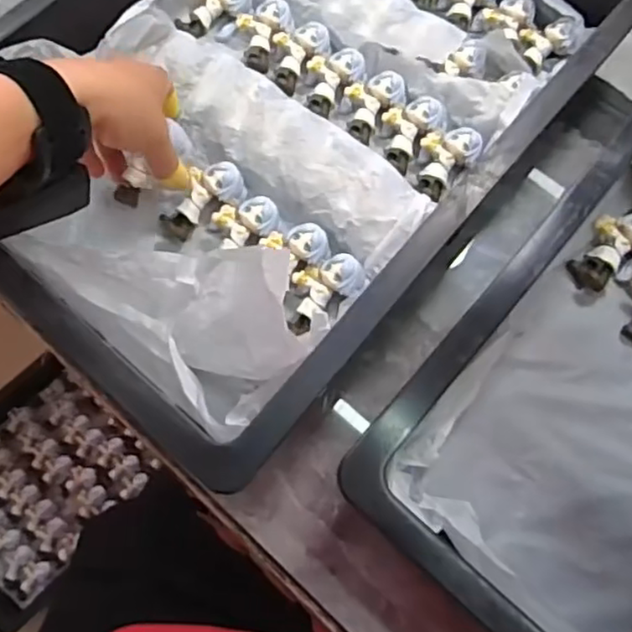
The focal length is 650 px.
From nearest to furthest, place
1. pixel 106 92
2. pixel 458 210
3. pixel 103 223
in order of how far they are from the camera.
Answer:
pixel 106 92 → pixel 458 210 → pixel 103 223

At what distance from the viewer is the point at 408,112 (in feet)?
1.494

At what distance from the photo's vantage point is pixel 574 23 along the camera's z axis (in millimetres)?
474

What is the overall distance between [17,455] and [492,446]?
3.106ft

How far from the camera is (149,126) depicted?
0.349m

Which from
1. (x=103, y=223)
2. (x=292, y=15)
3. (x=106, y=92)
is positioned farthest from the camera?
(x=292, y=15)

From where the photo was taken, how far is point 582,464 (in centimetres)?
41.4

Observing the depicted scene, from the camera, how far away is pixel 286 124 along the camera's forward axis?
1.444ft

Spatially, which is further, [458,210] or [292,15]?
[292,15]

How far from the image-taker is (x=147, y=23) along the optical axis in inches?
16.67

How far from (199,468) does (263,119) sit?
0.790 ft

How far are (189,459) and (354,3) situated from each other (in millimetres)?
359

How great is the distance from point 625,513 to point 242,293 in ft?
0.841

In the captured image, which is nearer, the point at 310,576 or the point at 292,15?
the point at 310,576

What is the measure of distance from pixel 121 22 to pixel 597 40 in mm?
305

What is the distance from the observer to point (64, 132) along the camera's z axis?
29.4 centimetres

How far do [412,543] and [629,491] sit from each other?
17.0 centimetres

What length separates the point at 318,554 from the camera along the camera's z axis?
1.290 ft

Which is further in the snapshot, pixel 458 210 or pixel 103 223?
pixel 103 223

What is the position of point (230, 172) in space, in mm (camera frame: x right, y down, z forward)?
(-59, -99, 424)

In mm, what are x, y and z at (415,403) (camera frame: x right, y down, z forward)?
(48, 42, 340)

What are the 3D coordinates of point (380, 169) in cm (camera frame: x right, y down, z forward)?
(4.1, -10.1, 43.2)

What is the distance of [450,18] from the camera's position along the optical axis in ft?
1.624
